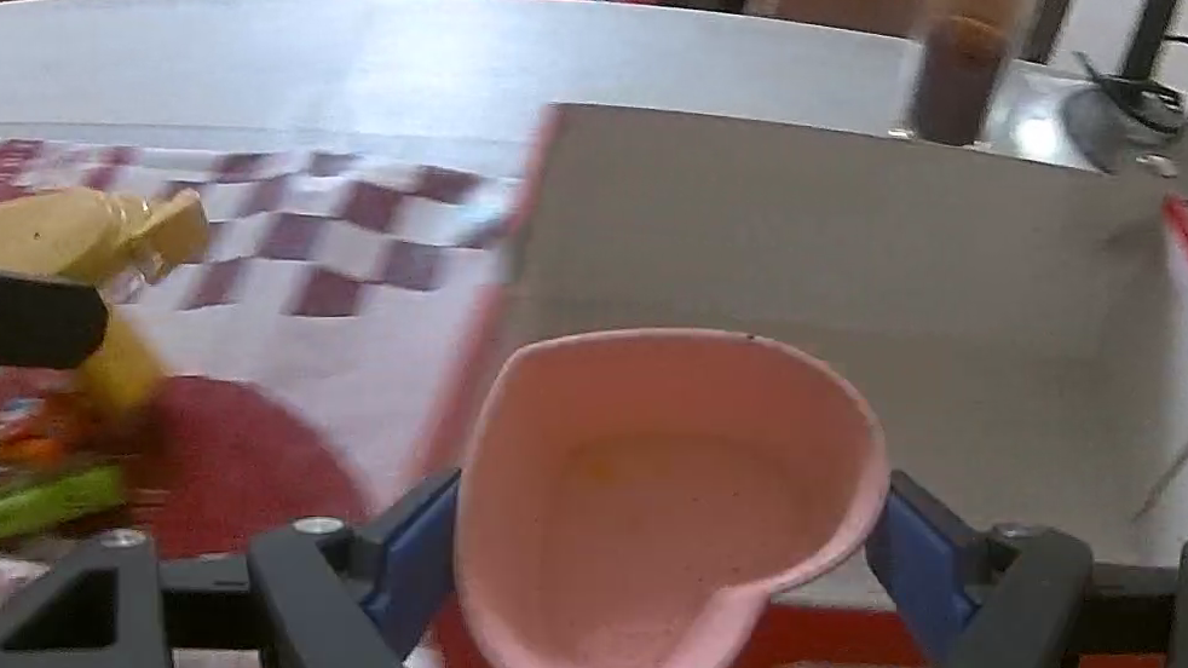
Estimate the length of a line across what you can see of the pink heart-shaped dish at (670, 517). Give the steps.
Actual size ≈ 5.7 cm
Edge pixels: (458, 505), (860, 547)
Size in pixels = √((860 − 458)² + (547 − 505)²) = 404 px
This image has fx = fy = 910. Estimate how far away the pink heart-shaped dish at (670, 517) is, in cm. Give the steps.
Distance from the camera = focal length × actual size ÷ size in pixels = 910 × 5.7 ÷ 404 = 12.8 cm
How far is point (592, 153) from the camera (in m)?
0.364
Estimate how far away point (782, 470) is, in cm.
14.3
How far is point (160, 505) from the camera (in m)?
0.315
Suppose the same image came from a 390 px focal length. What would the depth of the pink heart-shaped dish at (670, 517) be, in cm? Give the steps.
Distance from the camera = focal length × actual size ÷ size in pixels = 390 × 5.7 ÷ 404 = 5.5 cm
